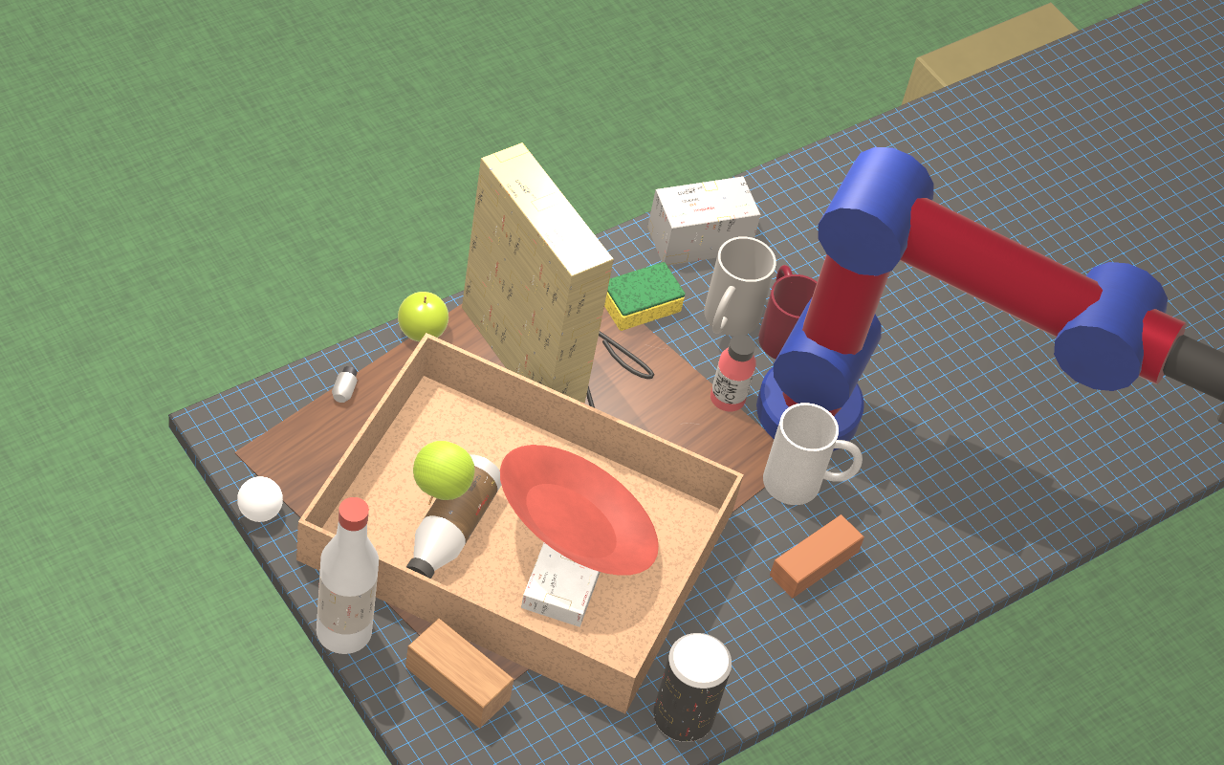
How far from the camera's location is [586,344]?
2.75 metres

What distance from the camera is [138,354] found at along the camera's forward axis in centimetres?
395.8

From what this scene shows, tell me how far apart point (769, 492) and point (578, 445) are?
0.747ft

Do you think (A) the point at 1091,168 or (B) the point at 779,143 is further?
(B) the point at 779,143

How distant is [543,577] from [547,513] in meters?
0.07

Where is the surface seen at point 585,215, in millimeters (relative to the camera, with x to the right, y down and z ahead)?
(-46, -293, 4267)

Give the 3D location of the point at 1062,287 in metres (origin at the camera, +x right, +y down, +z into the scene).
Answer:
(0.476, -0.101, 2.569)

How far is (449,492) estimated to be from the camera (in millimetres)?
2640

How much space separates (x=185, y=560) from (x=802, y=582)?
134.0 cm

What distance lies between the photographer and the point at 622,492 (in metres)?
2.77

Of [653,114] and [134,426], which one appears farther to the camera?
[653,114]

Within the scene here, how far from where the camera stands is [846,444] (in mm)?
2747

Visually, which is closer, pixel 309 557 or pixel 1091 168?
pixel 309 557

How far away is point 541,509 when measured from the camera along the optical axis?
105.66 inches

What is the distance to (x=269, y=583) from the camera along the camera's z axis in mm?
3725

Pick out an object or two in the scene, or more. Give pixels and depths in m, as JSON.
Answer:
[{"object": "box", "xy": [701, 219], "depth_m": 2.956}]

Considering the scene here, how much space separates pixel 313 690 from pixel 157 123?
117.3 centimetres

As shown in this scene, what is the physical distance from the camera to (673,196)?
2973mm
